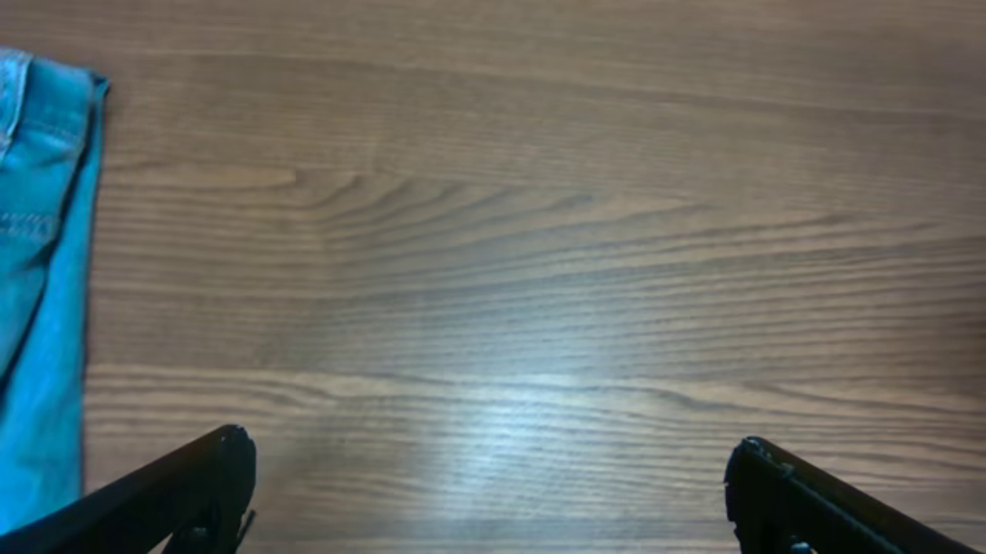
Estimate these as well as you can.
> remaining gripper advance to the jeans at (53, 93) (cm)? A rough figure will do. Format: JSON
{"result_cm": 20}
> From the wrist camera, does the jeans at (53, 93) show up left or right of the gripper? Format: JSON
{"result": "left"}
